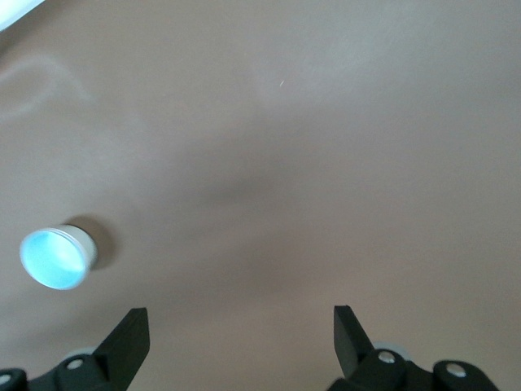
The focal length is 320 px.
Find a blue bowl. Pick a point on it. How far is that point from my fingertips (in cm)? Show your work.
Where the fingertips would meet: at (241, 311), depth ≈ 16.4 cm
Blue bowl: at (52, 259), depth ≈ 61.8 cm
Ahead = object depth - fingertip depth = 61.8 - 16.4 = 45.4 cm
Right of the fingertips ≈ -40.6 cm
Down from the fingertips ≈ 6.4 cm
Total distance = √(ahead² + right² + down²) = √(45.4² + (-40.6)² + 6.4²) = 61.2 cm
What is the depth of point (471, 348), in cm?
61.4
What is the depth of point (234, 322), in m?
0.670
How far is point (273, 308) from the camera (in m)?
0.645
